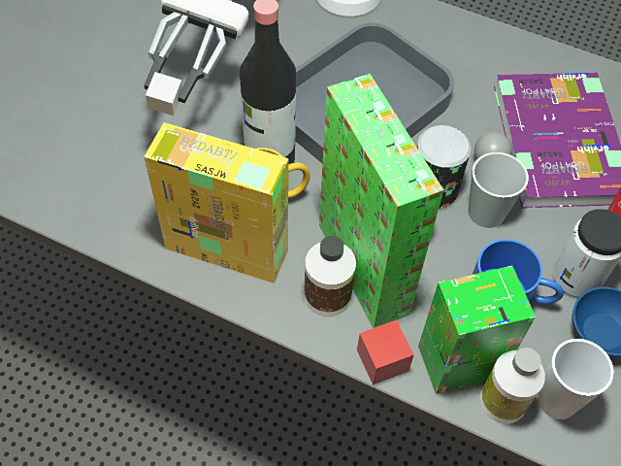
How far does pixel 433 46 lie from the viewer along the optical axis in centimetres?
140.6

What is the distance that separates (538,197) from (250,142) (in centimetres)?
42.4

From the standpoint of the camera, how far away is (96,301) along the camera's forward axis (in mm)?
1806

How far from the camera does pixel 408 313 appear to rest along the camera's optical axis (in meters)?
1.124

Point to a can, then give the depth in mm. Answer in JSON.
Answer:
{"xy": [445, 158], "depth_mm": 1138}

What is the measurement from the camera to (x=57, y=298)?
5.930ft

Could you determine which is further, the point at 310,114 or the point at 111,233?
the point at 310,114

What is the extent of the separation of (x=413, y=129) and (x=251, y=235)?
0.358 meters

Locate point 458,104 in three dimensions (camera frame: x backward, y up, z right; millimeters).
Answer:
(-1338, 207, 238)

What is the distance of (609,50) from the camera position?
225.0 centimetres

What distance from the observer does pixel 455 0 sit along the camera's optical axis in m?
2.342

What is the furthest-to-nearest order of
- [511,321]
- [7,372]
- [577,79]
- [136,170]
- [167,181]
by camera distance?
1. [7,372]
2. [577,79]
3. [136,170]
4. [167,181]
5. [511,321]

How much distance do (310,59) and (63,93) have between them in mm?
399

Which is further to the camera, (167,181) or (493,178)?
(493,178)

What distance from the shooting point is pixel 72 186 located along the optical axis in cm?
123.3

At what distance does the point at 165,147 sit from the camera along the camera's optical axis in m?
1.007

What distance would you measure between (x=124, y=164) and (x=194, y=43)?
271 millimetres

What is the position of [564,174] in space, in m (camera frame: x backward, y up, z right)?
(-1.233, 0.087, 0.376)
